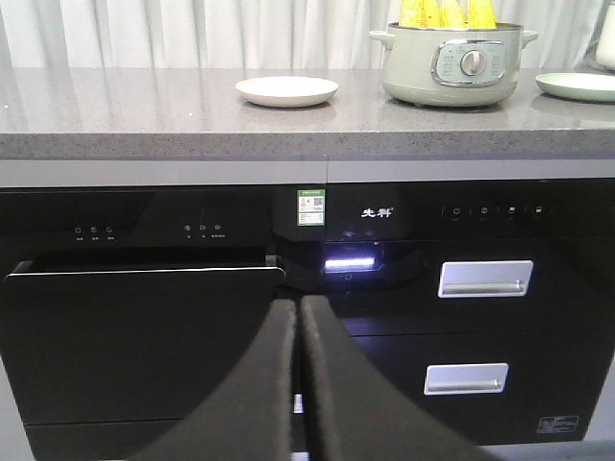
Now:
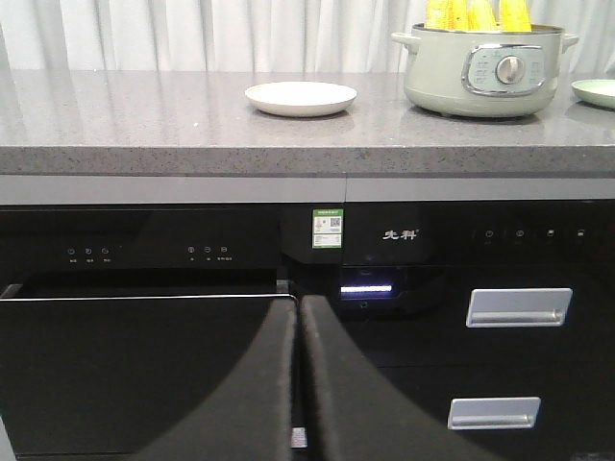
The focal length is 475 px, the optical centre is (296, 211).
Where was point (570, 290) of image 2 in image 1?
[531, 262]
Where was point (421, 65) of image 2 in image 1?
[395, 60]
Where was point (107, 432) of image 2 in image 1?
[110, 401]
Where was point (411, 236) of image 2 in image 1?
[387, 214]
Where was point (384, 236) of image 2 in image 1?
[362, 214]
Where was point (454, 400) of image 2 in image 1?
[429, 367]
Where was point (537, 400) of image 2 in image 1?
[505, 366]
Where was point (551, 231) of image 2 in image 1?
[512, 209]
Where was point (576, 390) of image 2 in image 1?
[541, 356]
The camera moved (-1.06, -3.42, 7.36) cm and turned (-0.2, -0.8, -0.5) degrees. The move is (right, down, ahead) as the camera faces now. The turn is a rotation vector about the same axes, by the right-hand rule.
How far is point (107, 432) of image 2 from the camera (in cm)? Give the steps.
In image 1: (110, 401)
Lens distortion: small
With the camera's turn undone = (110, 401) rotated by (0.2, 0.8, 0.5) degrees = (116, 396)
Parallax in y = 396 − 432 = -36 px
Pixels from centre = 396 − 211 = 185 px
Depth = (focal length × move down − pixels from centre × move ahead) / parallax = (475 × (-3.42) − 185 × 7.36) / (-36) = (-1624.5 − 1361.6) / (-36) = -2986.1 / (-36) = 82.9 cm
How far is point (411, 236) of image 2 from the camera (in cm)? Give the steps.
In image 1: (387, 214)
Lens distortion: small
With the camera's turn undone = (387, 214) rotated by (0.2, 0.8, 0.5) degrees = (394, 213)
Parallax in y = 213 − 236 = -23 px
Pixels from centre = 213 − 211 = 2 px
Depth = (focal length × move down − pixels from centre × move ahead) / parallax = (475 × (-3.42) − 2 × 7.36) / (-23) = (-1624.5 − 14.72) / (-23) = -1639.22 / (-23) = 71.3 cm
